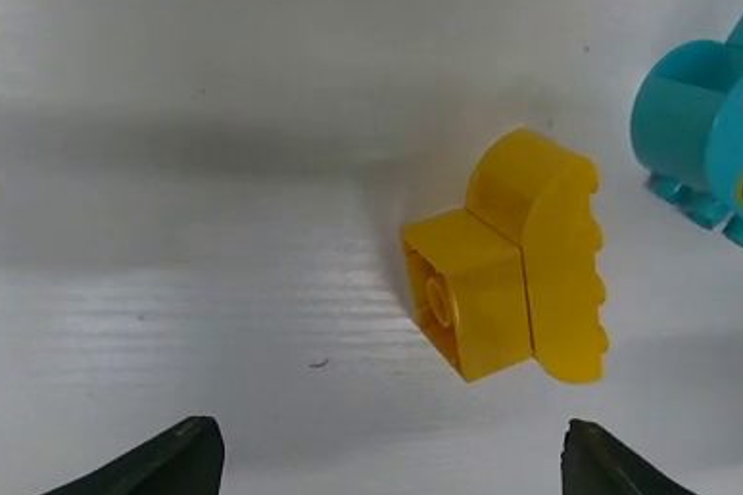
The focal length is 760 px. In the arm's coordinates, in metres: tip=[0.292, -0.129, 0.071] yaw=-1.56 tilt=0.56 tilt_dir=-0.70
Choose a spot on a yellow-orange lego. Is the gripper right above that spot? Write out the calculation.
Yellow-orange lego: pixel (505, 284)
Spot straight below the gripper: (297, 320)
Error right in the image ≈ 0.043 m
Error up in the image ≈ 0.016 m
Image right, in the arm's axes = (cos(yaw), sin(yaw)) = (cos(-1.56), sin(-1.56)) = (0.011, -1.000)
Image up, in the arm's axes = (-sin(yaw), cos(yaw)) = (1.000, 0.011)
Move = error right * image right + error up * image up = 0.043 * (0.011, -1.000) + 0.016 * (1.000, 0.011) = (0.016, -0.043) m
New position = tip + move = (0.292, -0.129) + (0.016, -0.043) = (0.308, -0.172) m
Length of the move = sqrt(0.016^2 + (-0.043)^2) = 0.046 m
Lined up (within 0.02 m)? 0.046 >= 0.02, so no
